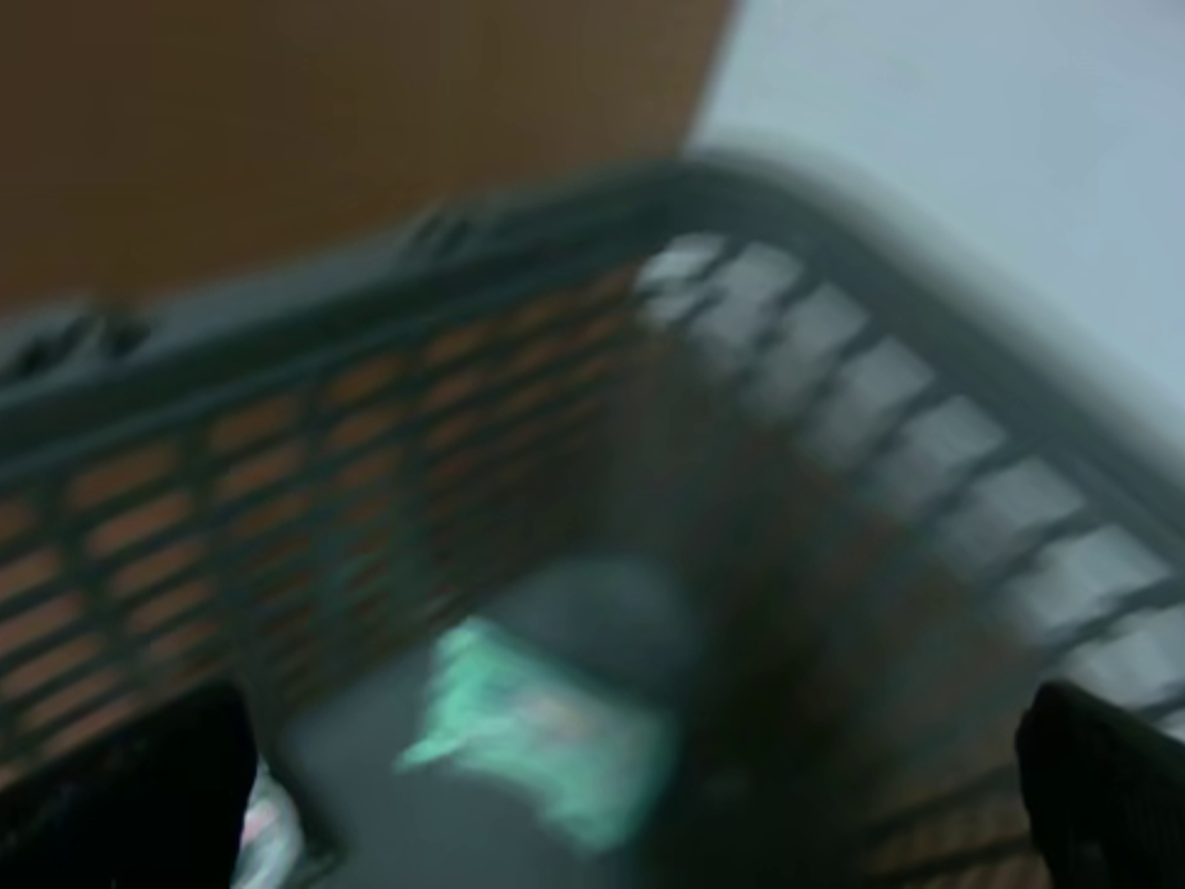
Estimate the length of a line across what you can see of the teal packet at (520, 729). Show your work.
Actual span ≈ 12.6 cm
Endpoints: (427, 688), (659, 792)
Span in the image = √((659 - 427)² + (792 - 688)²) = 254 px
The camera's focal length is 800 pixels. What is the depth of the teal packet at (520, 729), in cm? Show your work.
Depth = focal length × actual span / span in the image = 800 × 12.6 / 254 = 39.7 cm
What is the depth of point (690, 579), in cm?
43.6
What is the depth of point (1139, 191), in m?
0.335
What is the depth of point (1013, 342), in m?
0.285
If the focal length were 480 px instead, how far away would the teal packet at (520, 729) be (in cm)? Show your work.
Depth = focal length × actual span / span in the image = 480 × 12.6 / 254 = 23.8 cm
